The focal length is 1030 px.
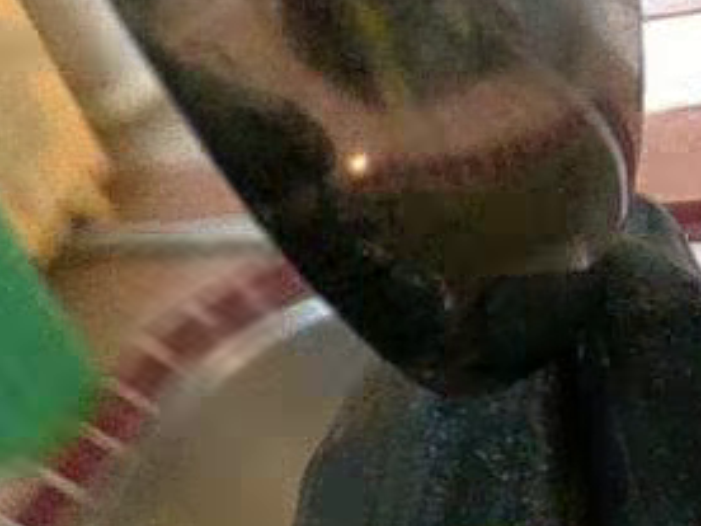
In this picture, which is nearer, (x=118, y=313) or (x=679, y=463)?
(x=679, y=463)

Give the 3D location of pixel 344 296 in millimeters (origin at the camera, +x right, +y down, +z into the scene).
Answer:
(0, 2, 61)

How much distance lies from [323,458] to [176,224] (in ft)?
1.136

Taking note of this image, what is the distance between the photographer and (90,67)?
441 millimetres

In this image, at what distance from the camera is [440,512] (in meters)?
0.061

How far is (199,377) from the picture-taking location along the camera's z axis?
35.3 cm

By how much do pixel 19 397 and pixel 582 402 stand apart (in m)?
0.283

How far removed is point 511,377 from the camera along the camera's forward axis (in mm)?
67

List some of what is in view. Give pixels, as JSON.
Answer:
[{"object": "metal spoon", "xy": [372, 16]}]

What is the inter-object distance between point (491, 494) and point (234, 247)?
330 millimetres

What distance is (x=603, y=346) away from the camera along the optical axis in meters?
0.070

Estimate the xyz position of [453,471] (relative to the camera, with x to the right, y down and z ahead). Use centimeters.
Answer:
(0.6, 1.3, 6.3)

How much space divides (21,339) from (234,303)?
7.3 cm

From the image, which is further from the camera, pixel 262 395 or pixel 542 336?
pixel 262 395

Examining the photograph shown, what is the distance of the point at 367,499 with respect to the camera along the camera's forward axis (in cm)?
6.4

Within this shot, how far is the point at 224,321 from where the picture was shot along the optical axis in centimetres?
36.1

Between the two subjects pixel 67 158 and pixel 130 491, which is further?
pixel 67 158

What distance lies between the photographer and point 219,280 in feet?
1.231
